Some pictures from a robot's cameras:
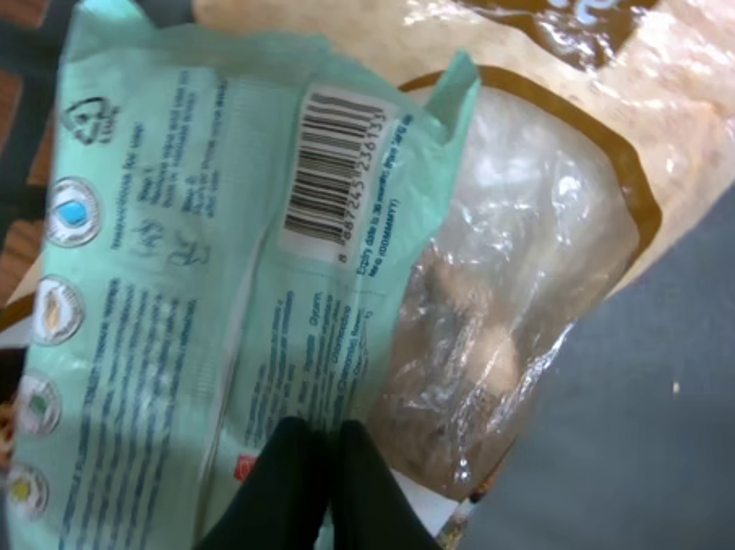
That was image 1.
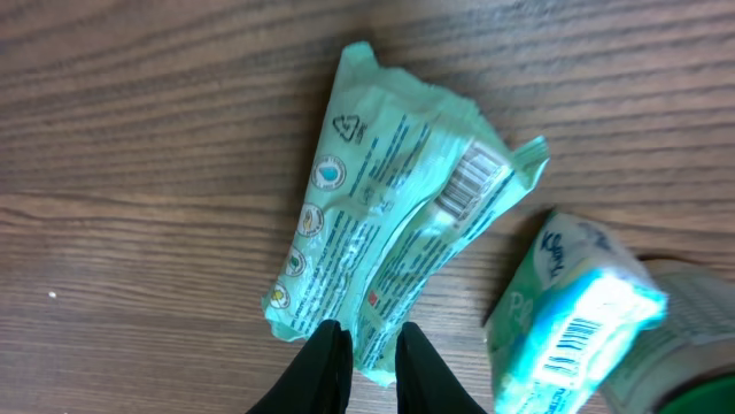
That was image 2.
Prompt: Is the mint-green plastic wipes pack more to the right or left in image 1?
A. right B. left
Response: B.

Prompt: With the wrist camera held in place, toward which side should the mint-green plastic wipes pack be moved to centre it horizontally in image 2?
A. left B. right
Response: A.

